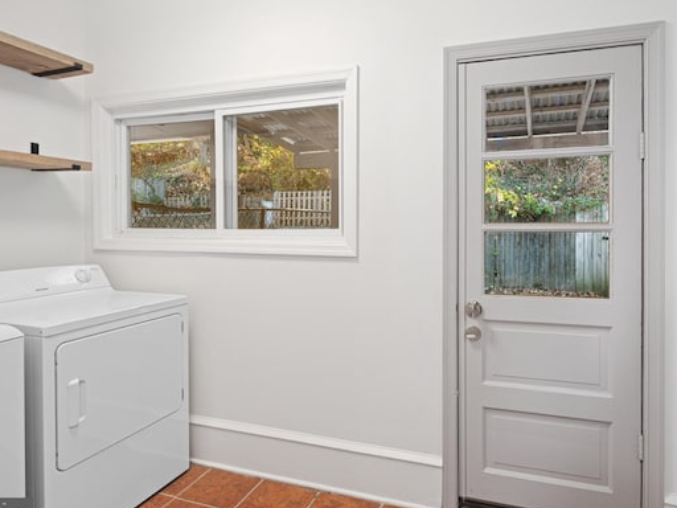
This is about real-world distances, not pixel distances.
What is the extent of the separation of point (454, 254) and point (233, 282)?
1204mm

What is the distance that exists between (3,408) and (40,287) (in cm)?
86

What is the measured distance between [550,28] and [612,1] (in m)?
0.25

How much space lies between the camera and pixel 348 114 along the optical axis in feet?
7.40

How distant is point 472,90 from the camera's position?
2.07 meters

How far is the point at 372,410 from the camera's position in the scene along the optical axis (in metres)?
2.29

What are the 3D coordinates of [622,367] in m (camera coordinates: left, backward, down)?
(-1.18, -1.89, 0.47)

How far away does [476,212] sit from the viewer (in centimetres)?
208

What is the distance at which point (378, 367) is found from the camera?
89.5 inches

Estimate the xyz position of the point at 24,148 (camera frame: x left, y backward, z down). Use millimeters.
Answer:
(1685, -2600, -567)

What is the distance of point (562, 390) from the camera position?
198cm

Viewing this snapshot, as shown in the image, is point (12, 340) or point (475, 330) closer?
point (12, 340)

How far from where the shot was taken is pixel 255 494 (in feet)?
7.71

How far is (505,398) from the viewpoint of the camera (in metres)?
2.07

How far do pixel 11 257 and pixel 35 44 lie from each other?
3.61 ft

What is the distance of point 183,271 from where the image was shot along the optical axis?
270 cm

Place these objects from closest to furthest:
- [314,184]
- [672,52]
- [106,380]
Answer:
[672,52], [106,380], [314,184]

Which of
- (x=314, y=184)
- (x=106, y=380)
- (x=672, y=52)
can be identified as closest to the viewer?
(x=672, y=52)

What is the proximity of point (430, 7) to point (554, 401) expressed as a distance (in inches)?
73.0

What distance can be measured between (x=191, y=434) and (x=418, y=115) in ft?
6.95

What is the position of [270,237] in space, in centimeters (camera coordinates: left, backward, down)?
(37, -255, -9)

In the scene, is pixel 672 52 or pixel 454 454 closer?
pixel 672 52
